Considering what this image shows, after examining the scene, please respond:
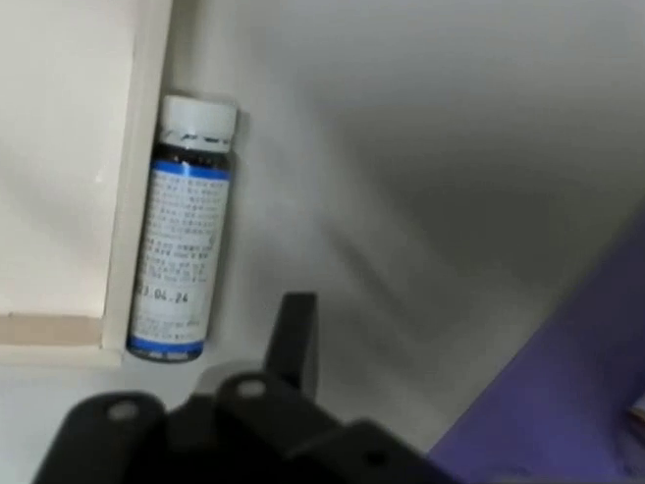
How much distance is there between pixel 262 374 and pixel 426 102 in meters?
0.156

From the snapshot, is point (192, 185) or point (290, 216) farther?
point (290, 216)

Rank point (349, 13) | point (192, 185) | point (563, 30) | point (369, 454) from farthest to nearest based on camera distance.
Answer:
point (563, 30) → point (349, 13) → point (192, 185) → point (369, 454)

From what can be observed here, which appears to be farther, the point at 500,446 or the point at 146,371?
the point at 500,446

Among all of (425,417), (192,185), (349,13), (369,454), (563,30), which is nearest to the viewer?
(369,454)

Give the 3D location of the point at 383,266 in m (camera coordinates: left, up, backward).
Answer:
(-0.022, -0.009, -0.260)

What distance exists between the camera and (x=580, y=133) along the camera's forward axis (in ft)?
0.884

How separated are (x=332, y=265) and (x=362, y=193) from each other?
0.090 feet

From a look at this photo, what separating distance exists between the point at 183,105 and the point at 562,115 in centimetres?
14.1

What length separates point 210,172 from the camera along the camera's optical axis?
21.7 centimetres

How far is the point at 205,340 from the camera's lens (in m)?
0.249

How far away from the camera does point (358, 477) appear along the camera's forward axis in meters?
0.087

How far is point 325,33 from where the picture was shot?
0.779 feet

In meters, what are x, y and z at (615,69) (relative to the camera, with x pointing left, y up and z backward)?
(-0.112, 0.066, -0.267)

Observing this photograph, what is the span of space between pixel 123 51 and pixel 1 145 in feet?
0.147

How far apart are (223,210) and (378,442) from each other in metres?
0.141

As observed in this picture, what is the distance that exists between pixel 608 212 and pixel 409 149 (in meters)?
0.090

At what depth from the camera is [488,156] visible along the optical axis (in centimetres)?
26.2

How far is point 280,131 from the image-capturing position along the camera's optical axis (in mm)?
241

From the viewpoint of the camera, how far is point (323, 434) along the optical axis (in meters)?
0.098

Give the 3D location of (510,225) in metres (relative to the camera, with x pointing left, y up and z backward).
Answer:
(-0.072, 0.006, -0.270)

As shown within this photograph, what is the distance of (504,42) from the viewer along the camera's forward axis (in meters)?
0.253

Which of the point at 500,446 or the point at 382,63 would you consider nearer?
the point at 382,63
